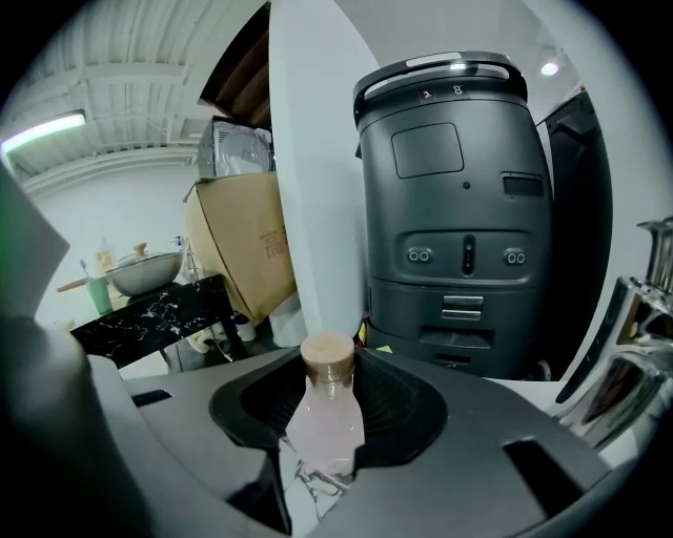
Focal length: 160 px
### Which is nearer to the camera, would you say: point column 219, row 159 or point column 460, row 361?
Point column 460, row 361 is closest.

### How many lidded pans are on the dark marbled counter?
There is one lidded pan on the counter.

### farther from camera: the point at column 451, row 210 than the white pillar at column 317, row 158?
no

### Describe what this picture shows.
A fisheye view from a gripper shows a small clear bottle with a tan cap between its dark jaws, with a large dark grey machine, a cardboard box and a lidded pan on a dark marbled counter in the background.

